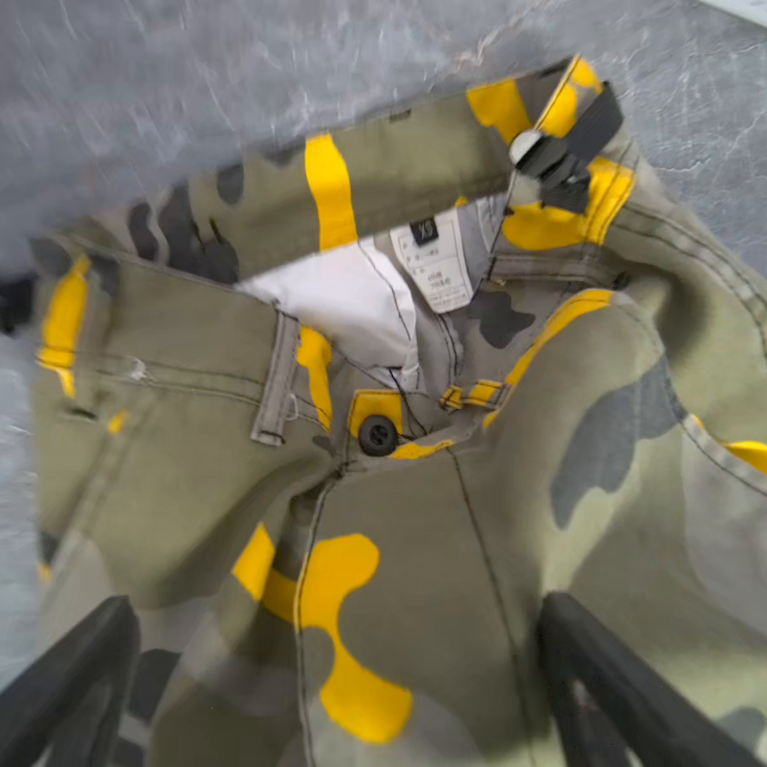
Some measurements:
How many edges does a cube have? Twelve
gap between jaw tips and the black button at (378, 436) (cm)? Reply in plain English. The distance from the fingertips to the black button at (378, 436) is 10.6 cm.
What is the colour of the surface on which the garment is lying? Grey
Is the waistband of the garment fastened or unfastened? Unfastened
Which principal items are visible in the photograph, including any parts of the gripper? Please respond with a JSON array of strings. ["camouflage trousers", "button", "sewn-in label", "strap with buckle", "gripper fingers", "grey surface"]
